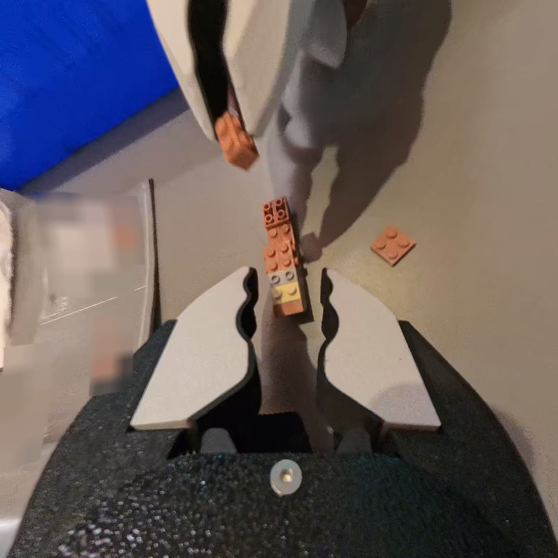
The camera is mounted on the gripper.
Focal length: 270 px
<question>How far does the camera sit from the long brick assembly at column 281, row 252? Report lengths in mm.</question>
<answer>About 148mm</answer>
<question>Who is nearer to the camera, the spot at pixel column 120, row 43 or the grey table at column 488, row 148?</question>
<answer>The grey table at column 488, row 148</answer>
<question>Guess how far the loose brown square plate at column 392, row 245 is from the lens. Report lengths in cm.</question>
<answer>About 13.8cm</answer>
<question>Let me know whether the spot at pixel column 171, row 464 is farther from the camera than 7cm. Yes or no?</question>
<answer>No</answer>
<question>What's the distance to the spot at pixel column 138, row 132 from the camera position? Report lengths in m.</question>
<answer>About 0.257m</answer>
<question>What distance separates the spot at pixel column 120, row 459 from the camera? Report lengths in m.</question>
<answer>About 0.054m</answer>
